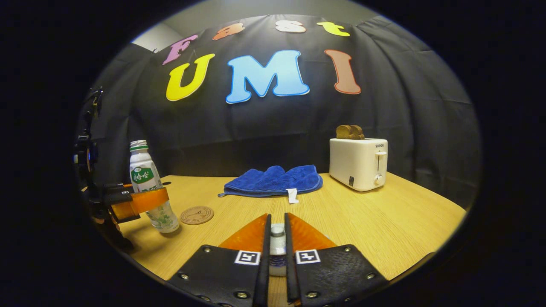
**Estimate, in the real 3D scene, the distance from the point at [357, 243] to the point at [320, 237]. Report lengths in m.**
0.121

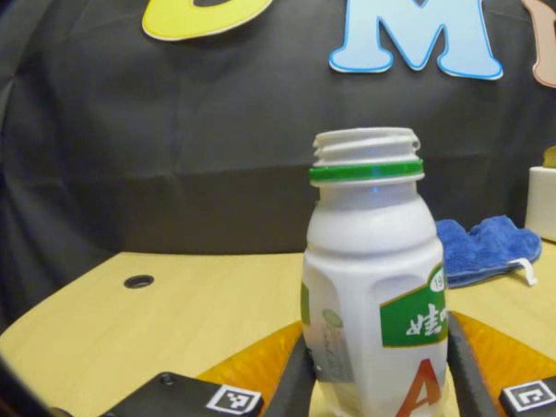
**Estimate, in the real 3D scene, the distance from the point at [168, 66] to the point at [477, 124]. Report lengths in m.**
0.653

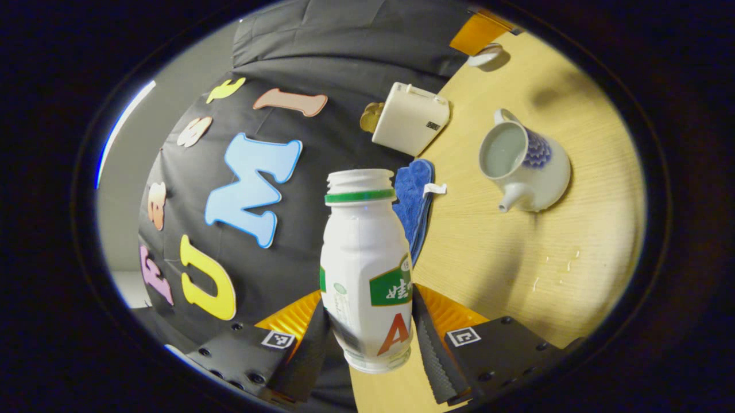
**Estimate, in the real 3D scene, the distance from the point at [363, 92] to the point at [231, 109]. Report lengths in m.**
0.586

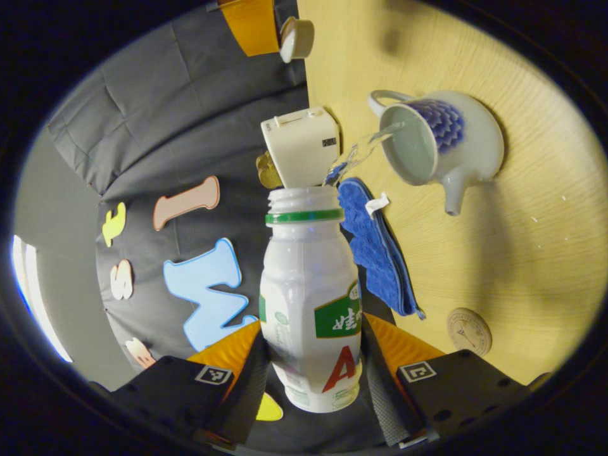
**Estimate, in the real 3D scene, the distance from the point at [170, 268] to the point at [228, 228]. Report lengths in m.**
0.268

